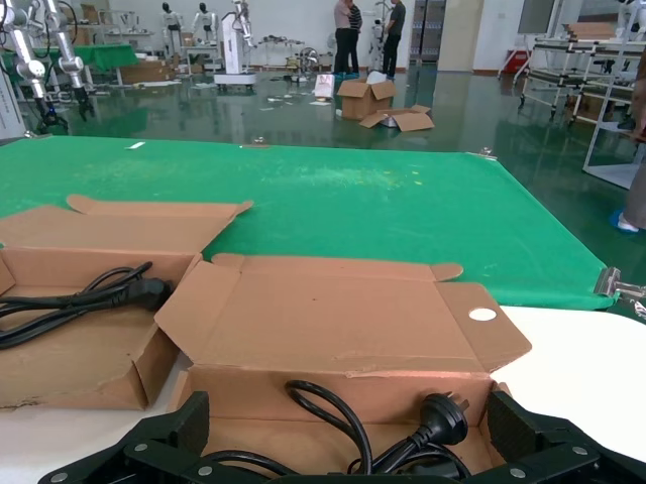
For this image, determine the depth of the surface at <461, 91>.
Approximately 5.39 meters.
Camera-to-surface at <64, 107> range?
Its depth is about 4.47 meters.
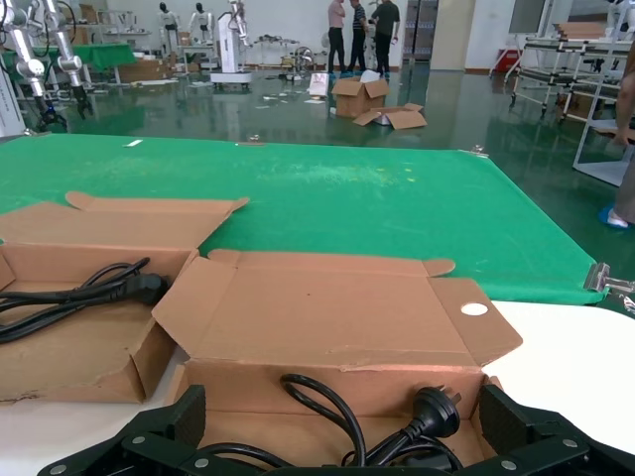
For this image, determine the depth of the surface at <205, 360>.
Approximately 0.31 meters.
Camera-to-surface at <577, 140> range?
Its depth is about 3.42 meters.
